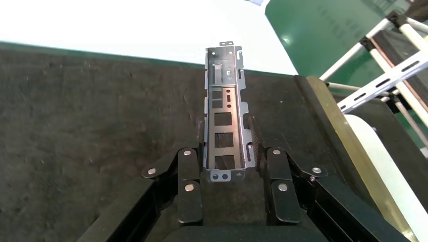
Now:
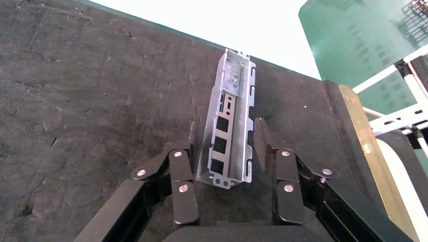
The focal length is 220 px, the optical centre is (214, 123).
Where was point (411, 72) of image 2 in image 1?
[374, 46]
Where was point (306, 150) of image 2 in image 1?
[287, 138]
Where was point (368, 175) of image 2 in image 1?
[341, 147]
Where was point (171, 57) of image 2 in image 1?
[166, 85]
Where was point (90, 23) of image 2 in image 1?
[99, 73]
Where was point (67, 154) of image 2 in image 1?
[110, 177]
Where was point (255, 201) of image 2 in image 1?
[253, 185]
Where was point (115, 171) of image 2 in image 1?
hidden
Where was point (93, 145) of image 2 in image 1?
[127, 167]
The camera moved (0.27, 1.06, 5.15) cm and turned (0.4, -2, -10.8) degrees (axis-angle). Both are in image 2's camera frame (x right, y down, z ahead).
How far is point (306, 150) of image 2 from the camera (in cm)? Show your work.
In image 1: (287, 138)
Lens distortion: small
With the camera's turn undone = (287, 138) rotated by (-0.4, 2, 10.8) degrees = (291, 154)
Disparity in x = 291 - 306 = -15 px
Pixels from centre = 291 - 214 = 77 px
Depth = (focal length * move right - pixels from centre * move ahead) / disparity = (220 * 0.27 - 77 * 5.15) / (-15) = (59.4 - 396.55) / (-15) = -337.15 / (-15) = 22.5 cm
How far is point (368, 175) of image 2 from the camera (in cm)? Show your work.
In image 1: (341, 147)
Lens distortion: small
With the camera's turn undone = (341, 147) rotated by (-0.4, 2, 10.8) degrees = (344, 174)
Disparity in x = 344 - 368 = -24 px
Pixels from centre = 344 - 214 = 130 px
Depth = (focal length * move right - pixels from centre * move ahead) / disparity = (220 * 0.27 - 130 * 5.15) / (-24) = (59.4 - 669.5) / (-24) = -610.1 / (-24) = 25.4 cm
